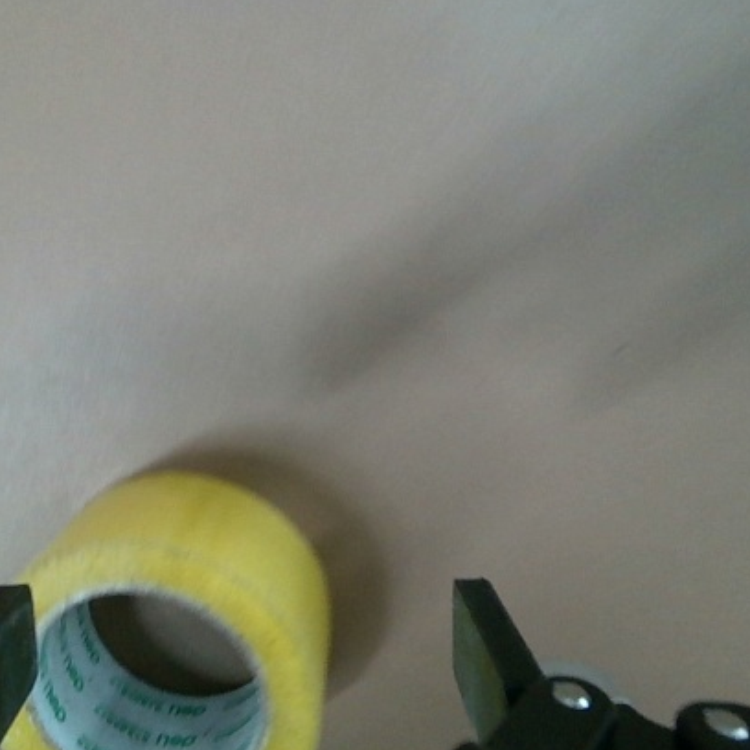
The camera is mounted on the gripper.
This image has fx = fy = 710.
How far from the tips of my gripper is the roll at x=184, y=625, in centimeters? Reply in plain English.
About 11.3 centimeters from the roll at x=184, y=625.
